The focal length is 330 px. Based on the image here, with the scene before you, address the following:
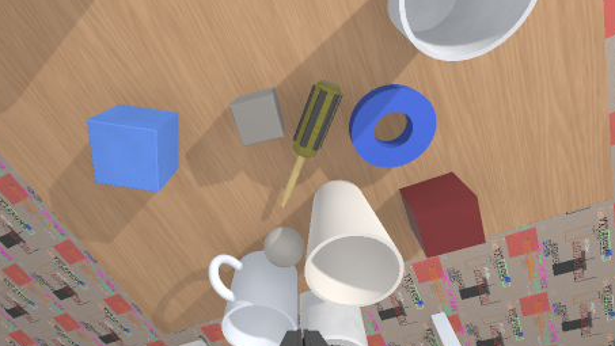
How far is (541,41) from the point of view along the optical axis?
29.1cm

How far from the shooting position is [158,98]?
0.294 meters

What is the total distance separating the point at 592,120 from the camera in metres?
0.319

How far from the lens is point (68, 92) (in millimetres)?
288

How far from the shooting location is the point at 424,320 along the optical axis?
1635 millimetres

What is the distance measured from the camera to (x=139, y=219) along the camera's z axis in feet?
1.137

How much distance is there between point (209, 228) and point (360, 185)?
0.170 m

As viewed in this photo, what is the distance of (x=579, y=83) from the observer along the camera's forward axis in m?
0.306

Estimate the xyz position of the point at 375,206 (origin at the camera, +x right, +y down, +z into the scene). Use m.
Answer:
(0.067, 0.037, 0.349)

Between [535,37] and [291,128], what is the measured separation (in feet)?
0.666

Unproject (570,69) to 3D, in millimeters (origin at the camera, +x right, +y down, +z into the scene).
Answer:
(208, -81, 301)

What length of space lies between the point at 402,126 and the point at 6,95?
1.235ft

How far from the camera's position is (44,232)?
1.371 metres
